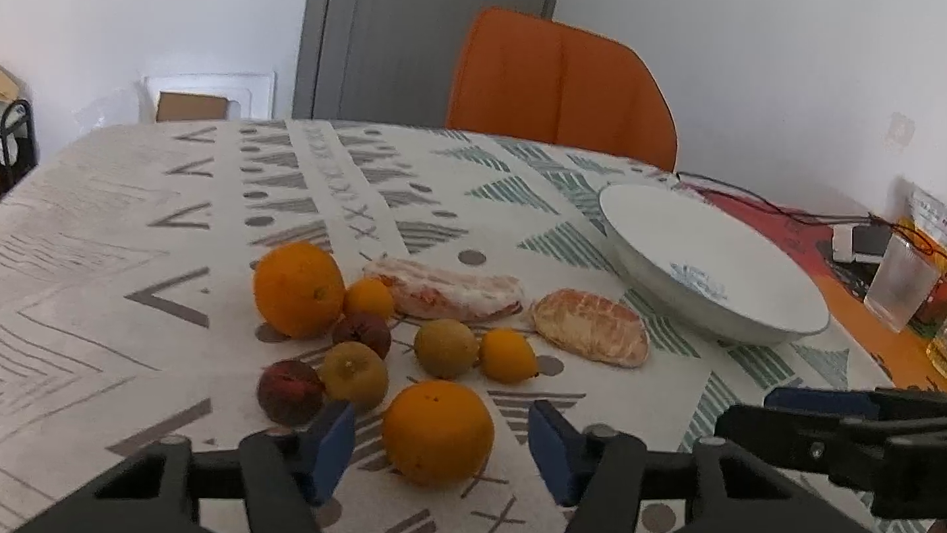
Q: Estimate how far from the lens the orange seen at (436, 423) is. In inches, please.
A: Roughly 6.3 inches.
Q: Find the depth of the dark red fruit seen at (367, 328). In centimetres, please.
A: Estimated at 20.4 centimetres.
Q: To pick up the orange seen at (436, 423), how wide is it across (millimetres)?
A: 38 millimetres, roughly.
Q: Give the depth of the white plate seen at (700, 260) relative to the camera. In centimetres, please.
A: Estimated at 37.6 centimetres.
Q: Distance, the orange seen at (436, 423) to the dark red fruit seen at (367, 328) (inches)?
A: Just about 2.4 inches.
